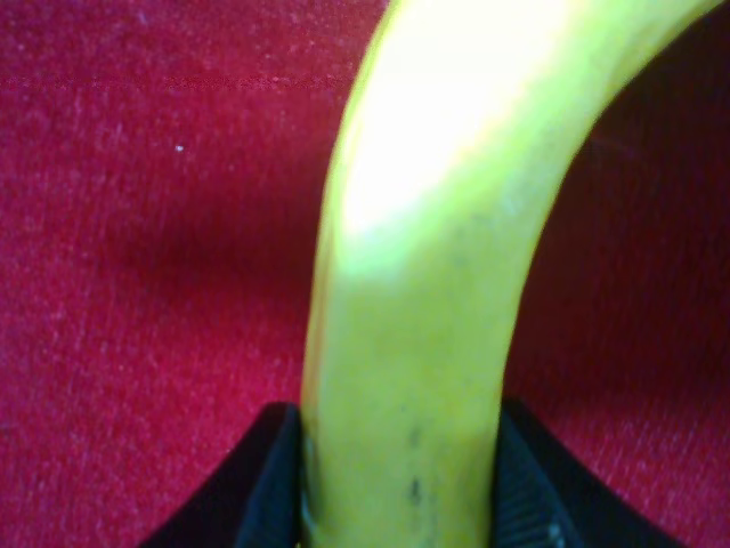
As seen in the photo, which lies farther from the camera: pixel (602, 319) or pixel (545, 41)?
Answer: Pixel (602, 319).
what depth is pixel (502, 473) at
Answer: ~100 millimeters.
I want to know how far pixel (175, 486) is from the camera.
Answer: ~137 millimeters.
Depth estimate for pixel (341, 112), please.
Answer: ~119 millimeters.
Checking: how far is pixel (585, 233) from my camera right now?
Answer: ~123 millimeters.
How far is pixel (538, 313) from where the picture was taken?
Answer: ~127 millimeters.
